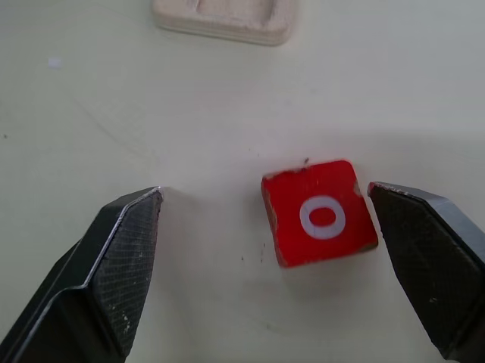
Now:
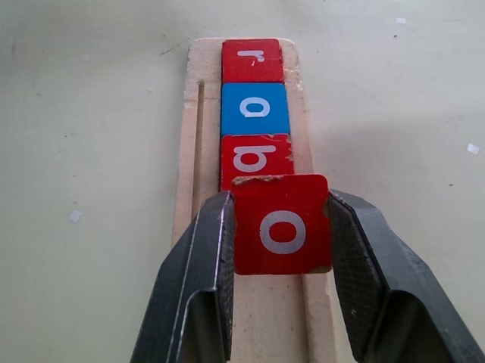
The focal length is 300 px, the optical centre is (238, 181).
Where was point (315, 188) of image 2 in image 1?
on the gripper
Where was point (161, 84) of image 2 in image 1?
out of view
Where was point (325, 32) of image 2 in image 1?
out of view
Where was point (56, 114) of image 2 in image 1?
out of view
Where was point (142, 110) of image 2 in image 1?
out of view
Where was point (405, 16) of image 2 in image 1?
out of view
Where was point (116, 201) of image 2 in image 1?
out of view
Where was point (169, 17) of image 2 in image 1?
out of view
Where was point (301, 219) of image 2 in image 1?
moved
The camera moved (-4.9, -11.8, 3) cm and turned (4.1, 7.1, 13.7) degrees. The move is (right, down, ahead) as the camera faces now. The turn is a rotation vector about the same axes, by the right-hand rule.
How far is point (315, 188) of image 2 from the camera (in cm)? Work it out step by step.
In image 1: it moves with the camera, so can't triangulate
Depth by eye ≈ 9.6 cm
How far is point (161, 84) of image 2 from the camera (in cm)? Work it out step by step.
In image 1: out of view, so can't triangulate
Depth by eye ≈ 16.5 cm
